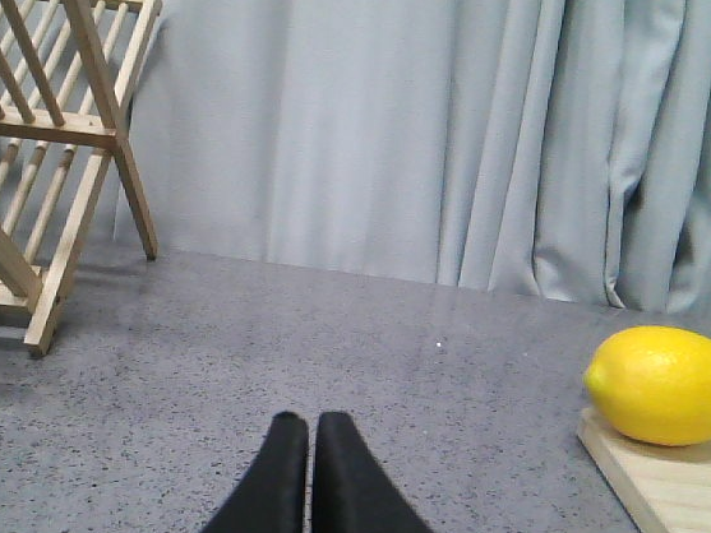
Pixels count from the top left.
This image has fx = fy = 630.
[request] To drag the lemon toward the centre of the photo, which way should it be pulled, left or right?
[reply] left
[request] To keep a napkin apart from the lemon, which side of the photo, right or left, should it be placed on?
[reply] left
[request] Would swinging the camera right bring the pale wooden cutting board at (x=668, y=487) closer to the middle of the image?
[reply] yes
